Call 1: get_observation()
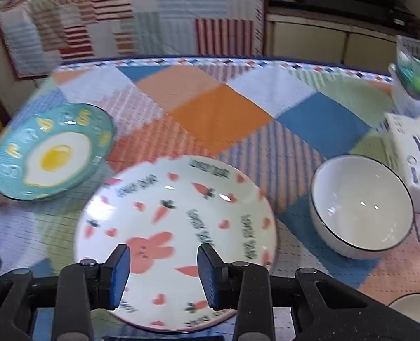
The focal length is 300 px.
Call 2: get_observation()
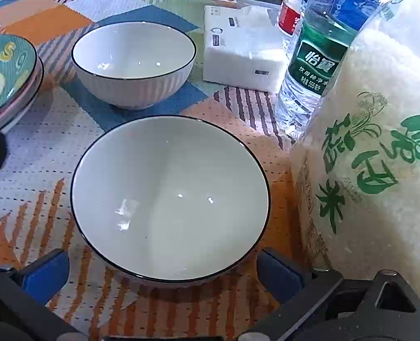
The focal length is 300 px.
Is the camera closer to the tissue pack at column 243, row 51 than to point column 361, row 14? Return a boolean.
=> False
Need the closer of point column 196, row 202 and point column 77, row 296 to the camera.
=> point column 77, row 296
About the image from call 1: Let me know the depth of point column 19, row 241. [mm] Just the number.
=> 323
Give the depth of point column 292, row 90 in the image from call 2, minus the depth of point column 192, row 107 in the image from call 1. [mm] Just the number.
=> -204
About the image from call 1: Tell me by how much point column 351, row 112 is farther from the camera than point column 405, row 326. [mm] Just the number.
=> 413
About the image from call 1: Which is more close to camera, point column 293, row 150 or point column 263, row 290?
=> point column 263, row 290
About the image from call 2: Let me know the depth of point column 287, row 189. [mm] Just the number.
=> 265
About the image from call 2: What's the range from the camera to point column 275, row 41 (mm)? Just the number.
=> 323
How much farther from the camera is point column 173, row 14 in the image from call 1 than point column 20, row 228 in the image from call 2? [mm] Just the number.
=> 984
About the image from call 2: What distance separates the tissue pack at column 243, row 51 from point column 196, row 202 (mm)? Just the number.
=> 191
